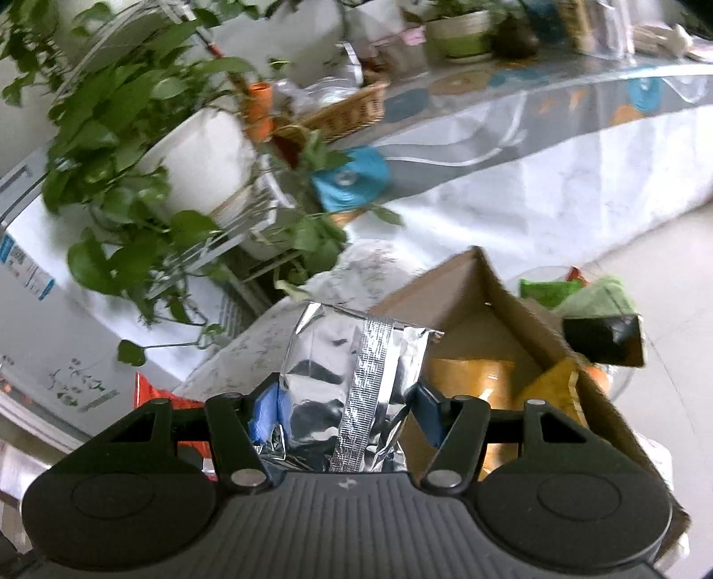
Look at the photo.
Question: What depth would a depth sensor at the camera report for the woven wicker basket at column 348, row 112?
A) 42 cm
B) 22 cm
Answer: A

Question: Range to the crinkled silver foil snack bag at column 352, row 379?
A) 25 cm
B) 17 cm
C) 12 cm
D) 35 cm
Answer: C

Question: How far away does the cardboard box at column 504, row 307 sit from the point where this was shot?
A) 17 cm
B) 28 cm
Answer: B

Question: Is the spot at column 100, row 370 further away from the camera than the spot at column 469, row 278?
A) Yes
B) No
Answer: A

